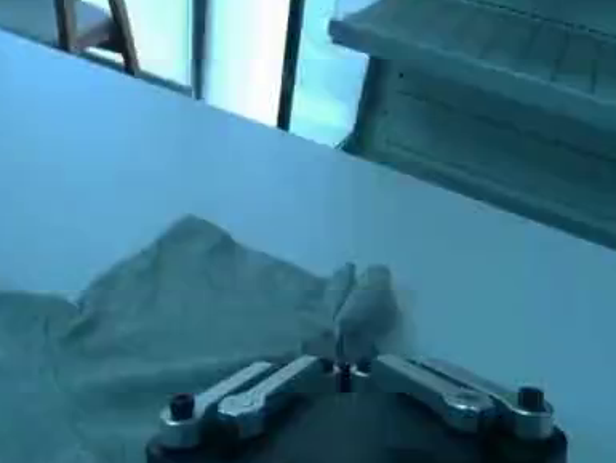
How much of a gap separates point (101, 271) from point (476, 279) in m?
0.186

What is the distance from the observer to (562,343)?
24.7 cm

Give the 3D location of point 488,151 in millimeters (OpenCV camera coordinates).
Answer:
(424, -187, 1227)

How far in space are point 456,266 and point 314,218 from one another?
0.273 feet

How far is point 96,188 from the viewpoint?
29.9 cm

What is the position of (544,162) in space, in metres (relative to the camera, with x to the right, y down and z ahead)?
(0.537, -0.156, 1.181)

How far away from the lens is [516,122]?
116.9 centimetres

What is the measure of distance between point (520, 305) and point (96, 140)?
271 millimetres

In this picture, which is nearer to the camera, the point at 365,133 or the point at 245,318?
the point at 245,318

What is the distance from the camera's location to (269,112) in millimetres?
1779

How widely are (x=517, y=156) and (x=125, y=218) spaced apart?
3.615 ft

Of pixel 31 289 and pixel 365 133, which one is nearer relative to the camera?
pixel 31 289

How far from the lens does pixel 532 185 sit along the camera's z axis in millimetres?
1215

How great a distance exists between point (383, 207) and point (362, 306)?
0.309 ft

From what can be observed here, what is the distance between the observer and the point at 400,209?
12.67 inches

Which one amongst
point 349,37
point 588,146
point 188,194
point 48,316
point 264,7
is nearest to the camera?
point 48,316

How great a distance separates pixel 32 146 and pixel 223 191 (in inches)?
4.78

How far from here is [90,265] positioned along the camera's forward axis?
24.9cm

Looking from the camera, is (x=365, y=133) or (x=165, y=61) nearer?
(x=365, y=133)

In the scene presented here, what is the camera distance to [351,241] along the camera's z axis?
0.290 meters

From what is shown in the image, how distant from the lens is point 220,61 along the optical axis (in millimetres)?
1775

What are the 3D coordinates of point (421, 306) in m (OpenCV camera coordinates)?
(0.055, 0.036, 0.255)

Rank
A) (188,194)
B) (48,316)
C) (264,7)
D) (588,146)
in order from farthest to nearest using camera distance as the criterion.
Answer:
(264,7) → (588,146) → (188,194) → (48,316)
